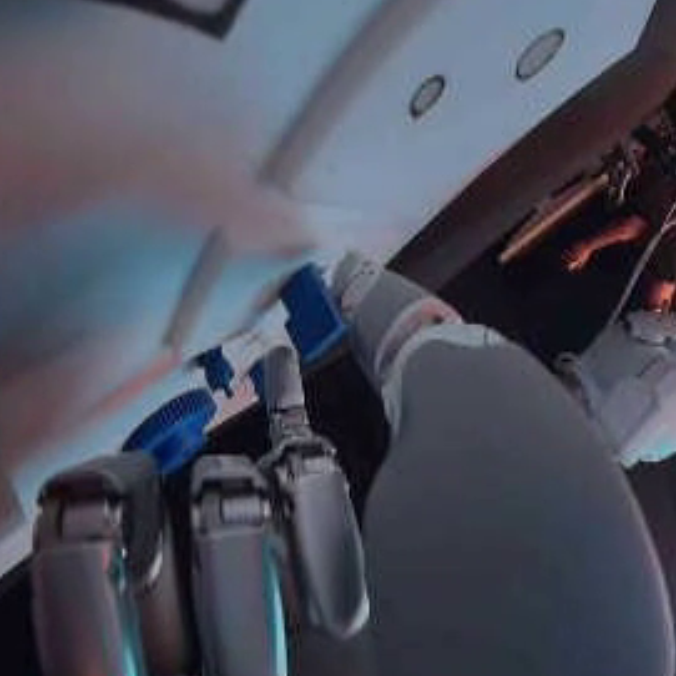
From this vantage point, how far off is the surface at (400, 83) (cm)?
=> 8.0
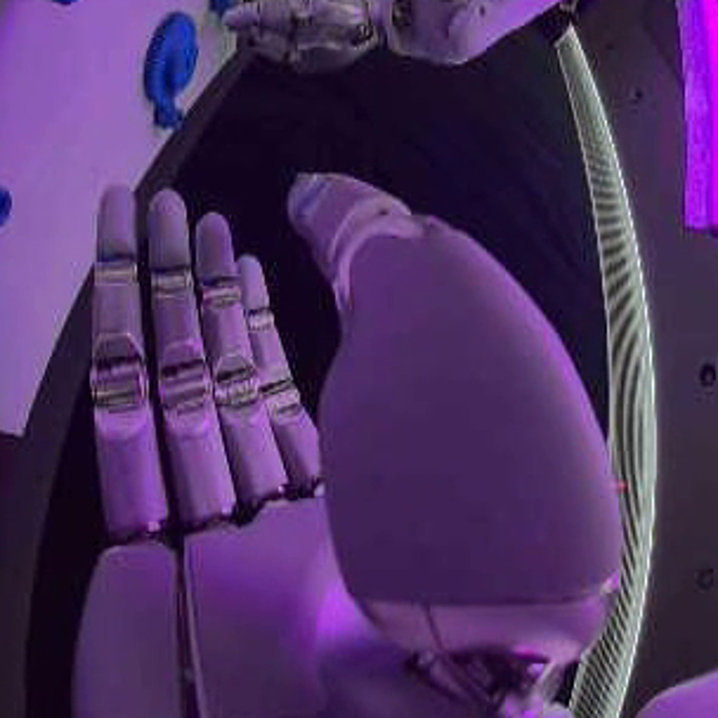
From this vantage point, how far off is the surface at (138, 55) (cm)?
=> 14.1
